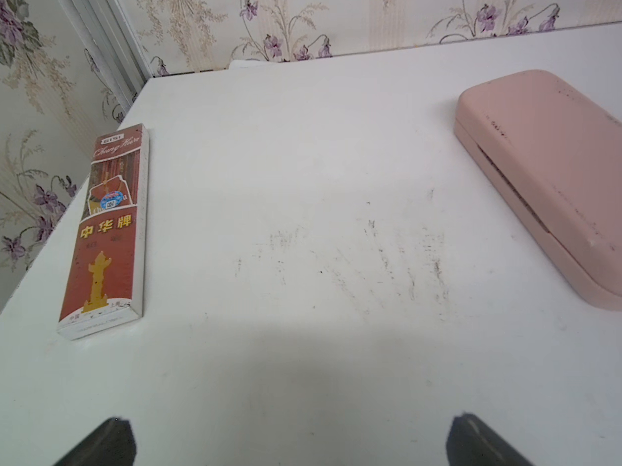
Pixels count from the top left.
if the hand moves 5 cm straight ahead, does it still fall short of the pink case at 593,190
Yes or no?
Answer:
Yes
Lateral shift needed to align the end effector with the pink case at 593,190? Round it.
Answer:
16 cm to the right
